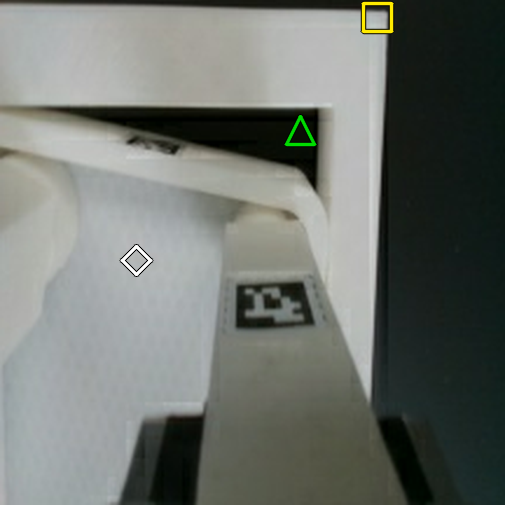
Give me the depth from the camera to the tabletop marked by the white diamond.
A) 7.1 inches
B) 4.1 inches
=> A)
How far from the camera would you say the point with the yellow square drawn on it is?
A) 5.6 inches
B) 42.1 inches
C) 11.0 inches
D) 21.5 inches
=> A)
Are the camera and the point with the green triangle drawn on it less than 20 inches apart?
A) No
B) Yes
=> B)
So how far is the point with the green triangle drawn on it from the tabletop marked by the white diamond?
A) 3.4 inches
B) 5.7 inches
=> A)
